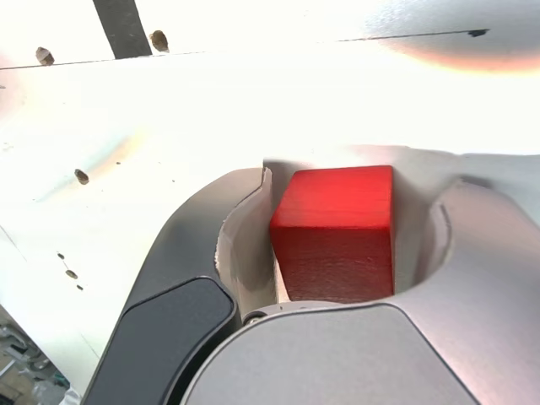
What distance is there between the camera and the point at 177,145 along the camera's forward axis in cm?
15.7

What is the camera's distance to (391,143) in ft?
0.407

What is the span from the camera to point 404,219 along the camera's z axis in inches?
5.55

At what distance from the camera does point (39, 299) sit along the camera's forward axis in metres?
0.323

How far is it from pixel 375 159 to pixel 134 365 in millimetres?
108

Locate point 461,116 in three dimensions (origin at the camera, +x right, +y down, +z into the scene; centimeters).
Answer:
(6.6, -3.0, 11.1)

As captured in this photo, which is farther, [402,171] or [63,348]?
[63,348]

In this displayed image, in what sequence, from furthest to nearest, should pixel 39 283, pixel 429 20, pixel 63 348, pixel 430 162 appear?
pixel 63 348 > pixel 39 283 > pixel 430 162 > pixel 429 20

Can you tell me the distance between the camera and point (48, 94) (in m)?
0.164

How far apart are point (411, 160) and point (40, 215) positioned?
24.2cm

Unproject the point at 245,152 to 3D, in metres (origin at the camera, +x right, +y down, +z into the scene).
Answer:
(-0.010, -0.023, 0.147)

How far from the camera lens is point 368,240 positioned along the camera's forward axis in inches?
4.13

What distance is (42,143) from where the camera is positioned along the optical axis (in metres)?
0.188

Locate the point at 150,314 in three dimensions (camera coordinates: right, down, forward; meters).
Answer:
(-0.025, 0.023, 0.069)

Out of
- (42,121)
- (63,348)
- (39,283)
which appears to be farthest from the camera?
(63,348)

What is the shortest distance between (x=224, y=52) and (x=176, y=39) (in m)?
0.020

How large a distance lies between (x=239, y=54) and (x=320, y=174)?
0.183 ft

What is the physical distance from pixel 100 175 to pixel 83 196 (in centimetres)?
2.8

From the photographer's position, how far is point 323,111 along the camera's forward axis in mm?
126

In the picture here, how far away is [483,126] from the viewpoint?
11.1cm

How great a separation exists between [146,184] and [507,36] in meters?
0.165

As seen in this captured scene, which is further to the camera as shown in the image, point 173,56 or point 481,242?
point 173,56

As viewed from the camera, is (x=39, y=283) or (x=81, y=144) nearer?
(x=81, y=144)
